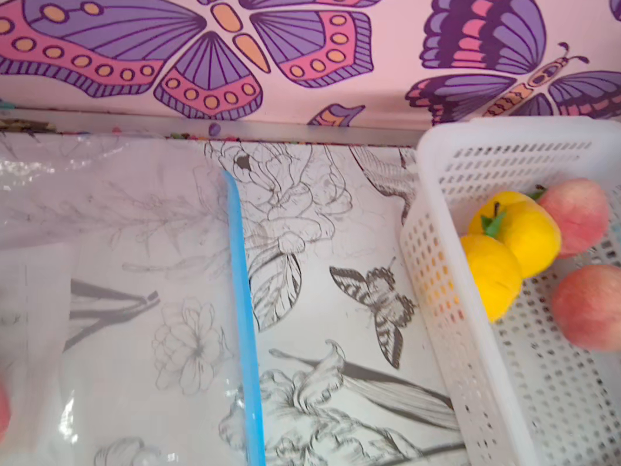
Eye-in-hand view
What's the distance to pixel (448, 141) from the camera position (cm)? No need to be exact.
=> 30
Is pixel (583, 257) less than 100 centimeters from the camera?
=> yep
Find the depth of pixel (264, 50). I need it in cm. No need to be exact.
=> 33
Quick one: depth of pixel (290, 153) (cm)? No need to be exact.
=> 38
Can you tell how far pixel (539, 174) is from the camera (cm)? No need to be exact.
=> 39
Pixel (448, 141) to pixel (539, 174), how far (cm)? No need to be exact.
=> 15
